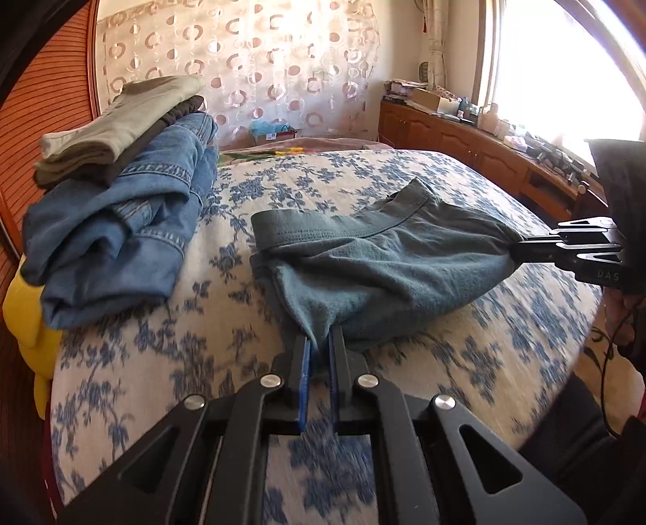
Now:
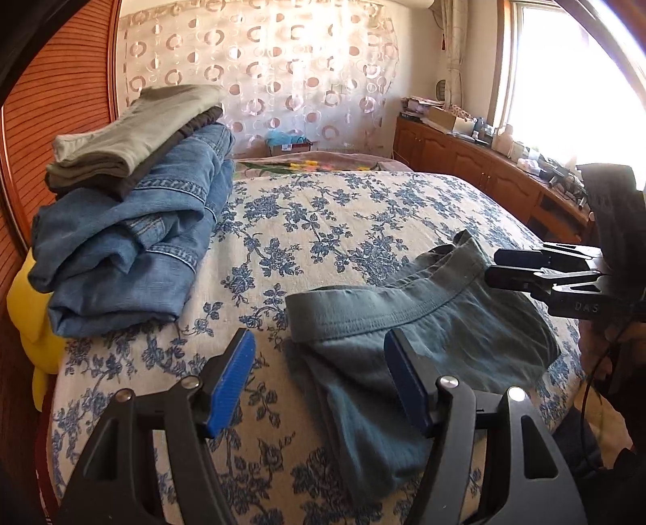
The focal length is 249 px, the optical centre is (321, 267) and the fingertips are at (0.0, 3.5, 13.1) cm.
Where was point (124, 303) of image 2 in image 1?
[114, 288]
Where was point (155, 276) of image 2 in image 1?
[144, 260]
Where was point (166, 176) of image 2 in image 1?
[151, 161]
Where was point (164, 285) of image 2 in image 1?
[153, 268]
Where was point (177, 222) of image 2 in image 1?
[163, 206]
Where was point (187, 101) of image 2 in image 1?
[168, 91]
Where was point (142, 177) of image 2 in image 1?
[127, 164]
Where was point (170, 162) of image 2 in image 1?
[153, 149]
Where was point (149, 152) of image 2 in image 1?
[133, 138]
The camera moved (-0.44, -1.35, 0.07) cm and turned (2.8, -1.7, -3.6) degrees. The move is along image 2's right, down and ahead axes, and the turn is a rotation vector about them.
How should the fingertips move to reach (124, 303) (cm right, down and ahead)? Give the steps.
In image 1: (114, 288)
Lens distortion: too large to triangulate
Depth ≈ 13.3 cm
Right of the camera ≈ -13.9 cm
Down from the camera ≈ 2.5 cm
From the fingertips = (right, down, depth) - fingertips = (-13.9, 2.5, 13.3) - (0.0, 3.5, 13.1) = (-13.9, -1.0, 0.2) cm
Would the fingertips close on that exact spot? no
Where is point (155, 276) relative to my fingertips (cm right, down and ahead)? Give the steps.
In image 1: (144, 260)
Lens distortion: too large to triangulate
Depth ≈ 15.5 cm
Right of the camera ≈ -12.3 cm
Down from the camera ≈ 0.7 cm
From the fingertips = (right, down, depth) - fingertips = (-12.3, 0.7, 15.5) - (0.0, 3.5, 13.1) = (-12.3, -2.8, 2.4) cm
Would the fingertips close on that exact spot? no
